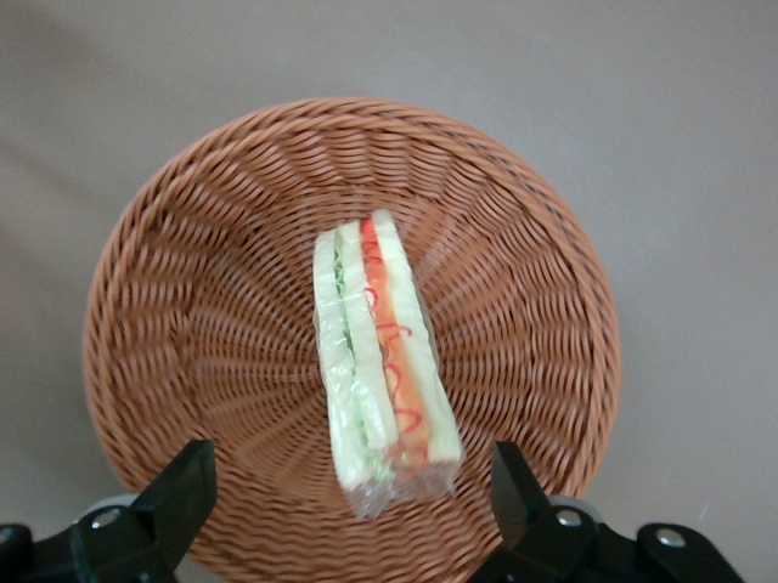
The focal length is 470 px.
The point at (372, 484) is 13.5 centimetres above the table.
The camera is 29.4 centimetres above the table.
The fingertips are 14.4 centimetres off the table.
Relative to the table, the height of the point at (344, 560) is 3.8 centimetres.
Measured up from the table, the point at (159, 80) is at 0.0 centimetres.
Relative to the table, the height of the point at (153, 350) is 2.7 centimetres.
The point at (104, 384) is 5.5 centimetres above the table.
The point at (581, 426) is 4.9 centimetres above the table.
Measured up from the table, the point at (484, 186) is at 4.1 centimetres.
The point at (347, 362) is 9.6 centimetres above the table.
